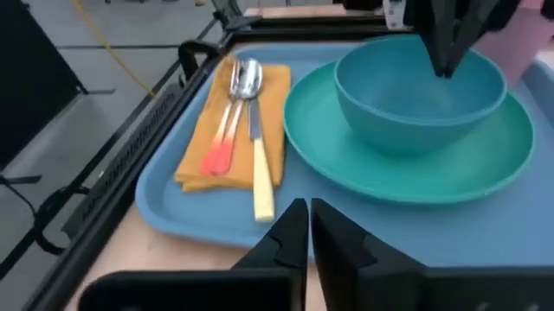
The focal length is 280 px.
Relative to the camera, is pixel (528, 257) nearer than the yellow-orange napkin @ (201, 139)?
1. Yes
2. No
1
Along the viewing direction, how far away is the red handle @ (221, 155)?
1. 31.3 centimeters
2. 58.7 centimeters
1
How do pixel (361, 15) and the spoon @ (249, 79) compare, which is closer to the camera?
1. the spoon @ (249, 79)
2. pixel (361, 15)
1
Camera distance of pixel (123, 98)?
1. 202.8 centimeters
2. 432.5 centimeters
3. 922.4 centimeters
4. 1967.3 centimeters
1
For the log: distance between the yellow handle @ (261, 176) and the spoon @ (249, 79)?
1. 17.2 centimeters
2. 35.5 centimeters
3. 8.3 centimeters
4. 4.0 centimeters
1
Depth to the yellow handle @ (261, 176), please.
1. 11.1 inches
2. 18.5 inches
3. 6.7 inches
1
